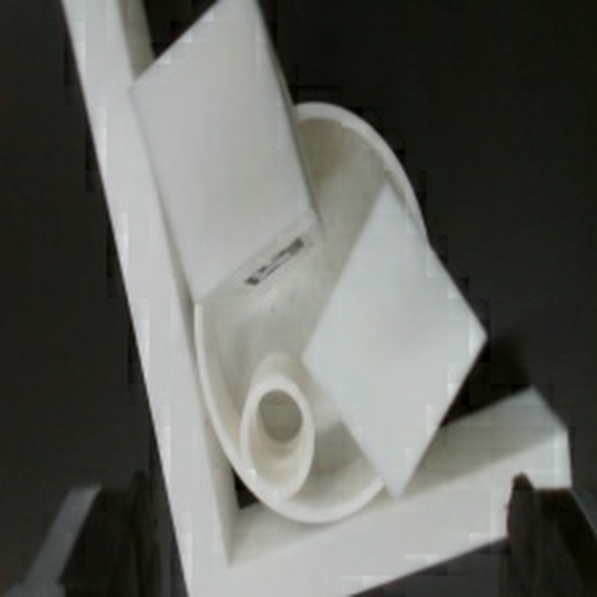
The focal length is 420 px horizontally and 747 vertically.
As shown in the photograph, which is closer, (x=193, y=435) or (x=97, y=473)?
(x=193, y=435)

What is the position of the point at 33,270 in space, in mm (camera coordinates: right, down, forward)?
(-131, -6, 206)

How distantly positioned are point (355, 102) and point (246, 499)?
12.5 cm

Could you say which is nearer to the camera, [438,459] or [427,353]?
[427,353]

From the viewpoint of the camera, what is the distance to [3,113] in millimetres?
197

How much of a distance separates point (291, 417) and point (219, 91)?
12.0 centimetres

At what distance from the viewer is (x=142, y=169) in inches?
6.73

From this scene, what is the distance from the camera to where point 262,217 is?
11.0 centimetres

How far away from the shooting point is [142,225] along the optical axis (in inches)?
6.83

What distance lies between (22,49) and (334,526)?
18.7 cm

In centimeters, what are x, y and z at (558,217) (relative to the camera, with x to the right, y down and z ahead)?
(12.1, -2.0, 19.9)

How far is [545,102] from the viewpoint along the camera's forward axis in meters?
0.193

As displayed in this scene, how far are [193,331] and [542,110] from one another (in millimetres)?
168

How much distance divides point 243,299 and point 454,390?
0.110m

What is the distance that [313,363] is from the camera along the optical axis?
0.373 ft

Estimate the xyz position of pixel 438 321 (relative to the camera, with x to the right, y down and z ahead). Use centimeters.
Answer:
(3.6, 0.4, 11.2)

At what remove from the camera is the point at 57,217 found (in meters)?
0.203

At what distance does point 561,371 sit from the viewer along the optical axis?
0.208 meters

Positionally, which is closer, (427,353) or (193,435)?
(427,353)

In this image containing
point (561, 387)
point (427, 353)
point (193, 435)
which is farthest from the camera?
point (561, 387)

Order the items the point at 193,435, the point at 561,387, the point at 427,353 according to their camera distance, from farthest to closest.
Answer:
the point at 561,387
the point at 193,435
the point at 427,353

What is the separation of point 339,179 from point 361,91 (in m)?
0.026

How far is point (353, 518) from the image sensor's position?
0.613 feet
